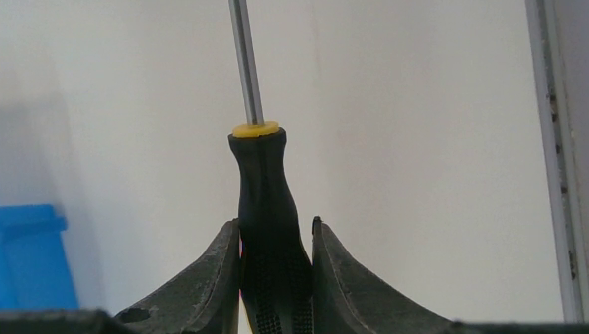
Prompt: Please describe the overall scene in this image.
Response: Dark gripper fingers hold a screwdriver by its black and yellow handle, with its metal shaft extending towards the top of the view. Behind it is a plain, pale surface. A blue plastic object is partly visible on the left, and a grey strip with dark spots runs along the right side.

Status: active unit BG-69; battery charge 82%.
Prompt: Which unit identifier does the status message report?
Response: The status message reports the unit identifier BG-69.

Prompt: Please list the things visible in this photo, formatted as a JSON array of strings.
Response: ["screwdriver", "gripper fingers", "blue plastic object", "pale flat surface", "grey strip with dark spots"]

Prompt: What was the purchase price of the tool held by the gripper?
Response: The photo cannot show that.

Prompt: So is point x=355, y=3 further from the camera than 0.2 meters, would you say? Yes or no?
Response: Yes

